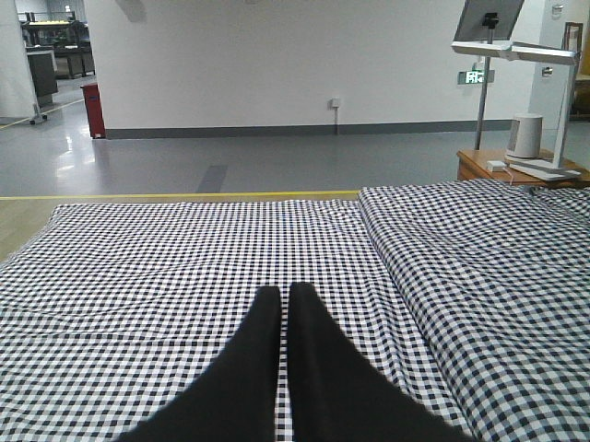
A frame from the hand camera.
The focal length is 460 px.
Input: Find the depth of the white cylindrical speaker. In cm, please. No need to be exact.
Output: Maybe 183cm.
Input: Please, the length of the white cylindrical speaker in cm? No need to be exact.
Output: My estimate is 17cm.
